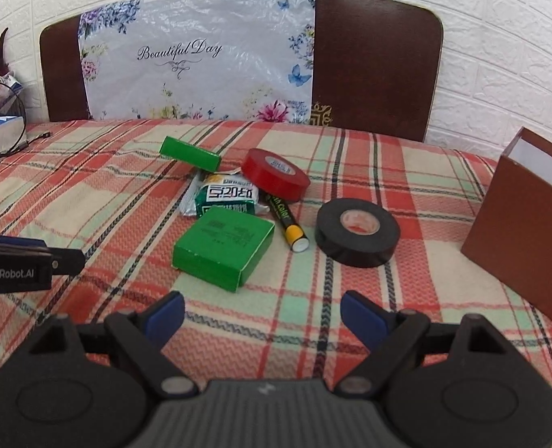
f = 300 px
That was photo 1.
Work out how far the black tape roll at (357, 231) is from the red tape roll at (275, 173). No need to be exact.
Around 9 cm

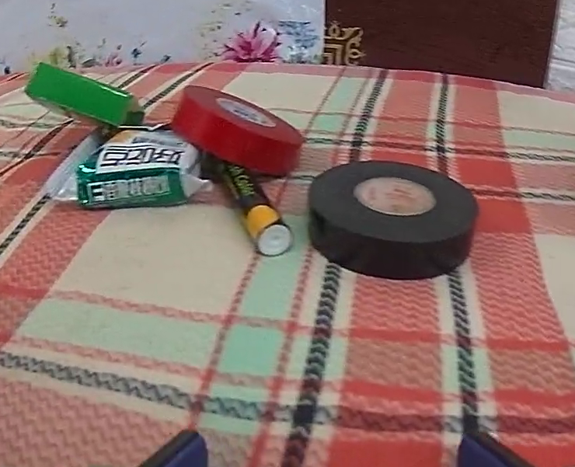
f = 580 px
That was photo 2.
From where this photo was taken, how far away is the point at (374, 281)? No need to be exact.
Around 23 cm

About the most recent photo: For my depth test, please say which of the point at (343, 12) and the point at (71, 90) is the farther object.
The point at (343, 12)

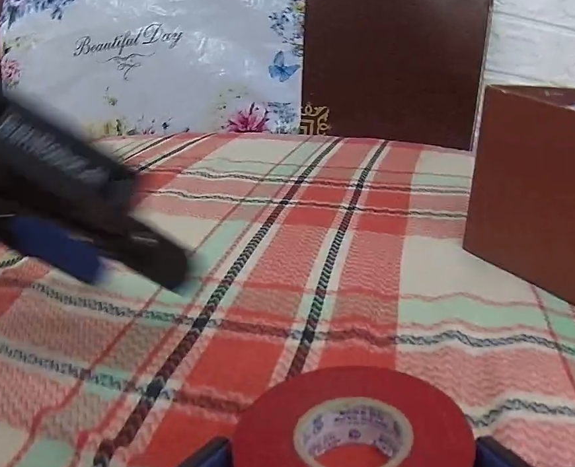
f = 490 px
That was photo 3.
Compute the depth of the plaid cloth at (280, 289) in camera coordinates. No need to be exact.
Around 25 cm

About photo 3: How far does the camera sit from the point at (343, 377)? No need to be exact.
Around 14 cm

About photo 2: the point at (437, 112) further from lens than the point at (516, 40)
No

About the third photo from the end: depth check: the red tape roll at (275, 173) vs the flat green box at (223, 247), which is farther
The red tape roll

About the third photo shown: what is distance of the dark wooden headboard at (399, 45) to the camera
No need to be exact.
Around 53 cm

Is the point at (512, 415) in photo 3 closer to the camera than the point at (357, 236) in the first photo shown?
Yes

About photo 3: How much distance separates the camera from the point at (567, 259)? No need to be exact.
Around 23 cm

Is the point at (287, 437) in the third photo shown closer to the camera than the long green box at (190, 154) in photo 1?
Yes

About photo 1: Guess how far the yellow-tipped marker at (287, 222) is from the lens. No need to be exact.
Around 26 cm

